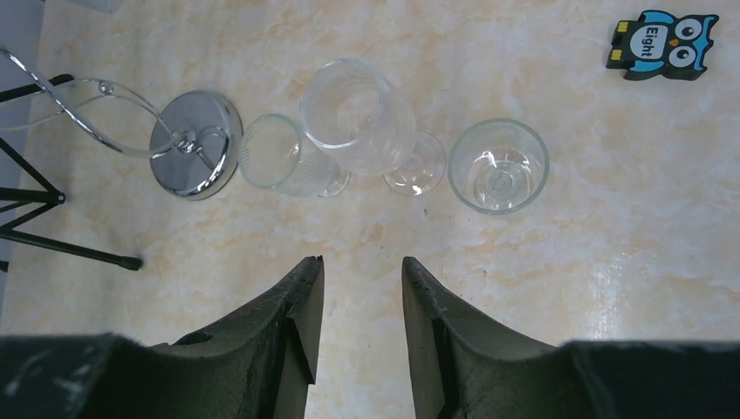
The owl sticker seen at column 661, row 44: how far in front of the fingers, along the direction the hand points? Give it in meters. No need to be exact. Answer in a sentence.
Projected onto the approach axis, the distance from the fingertips to the owl sticker seen at column 661, row 44 comes to 0.23 meters.
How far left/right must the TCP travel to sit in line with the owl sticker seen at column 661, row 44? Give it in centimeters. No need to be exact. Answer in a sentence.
The off-center distance of the owl sticker seen at column 661, row 44 from the gripper centerline is 25 centimeters right.
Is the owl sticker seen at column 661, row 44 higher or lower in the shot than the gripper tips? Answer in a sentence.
In the shot, the owl sticker seen at column 661, row 44 appears higher than the gripper tips.
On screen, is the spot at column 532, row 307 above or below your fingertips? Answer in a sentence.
In the picture, the spot at column 532, row 307 is below the fingertips.
